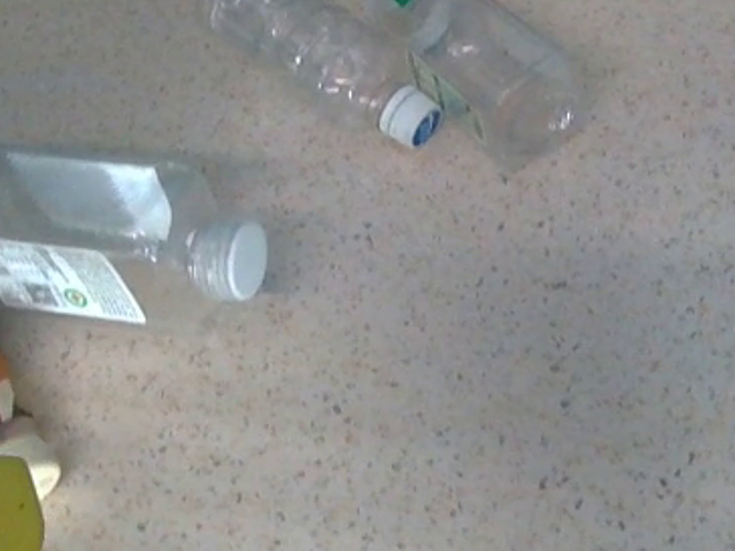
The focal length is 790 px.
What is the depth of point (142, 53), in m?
0.56
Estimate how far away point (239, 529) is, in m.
0.33
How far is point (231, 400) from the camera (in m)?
0.37
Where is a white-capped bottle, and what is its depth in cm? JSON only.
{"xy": [352, 63], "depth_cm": 43.8}
